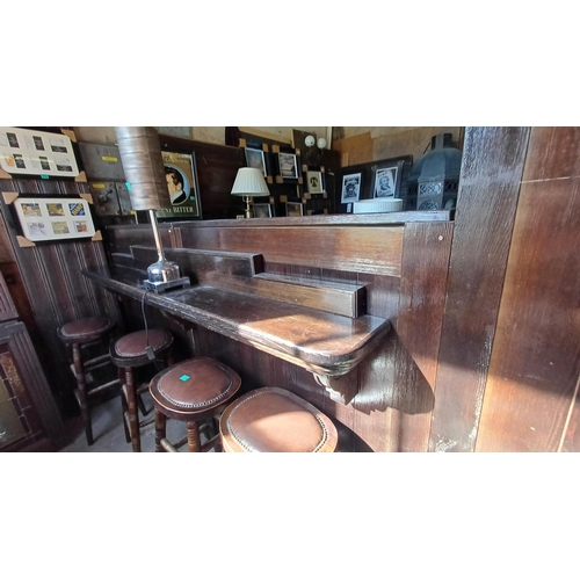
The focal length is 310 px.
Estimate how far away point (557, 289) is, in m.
0.624
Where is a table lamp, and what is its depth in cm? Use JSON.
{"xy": [149, 195], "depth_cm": 111.1}
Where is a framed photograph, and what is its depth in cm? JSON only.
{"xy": [53, 218], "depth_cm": 158.8}
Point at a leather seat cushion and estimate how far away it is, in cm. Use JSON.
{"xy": [275, 422], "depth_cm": 88.7}
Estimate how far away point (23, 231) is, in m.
1.498
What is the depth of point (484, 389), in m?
0.742
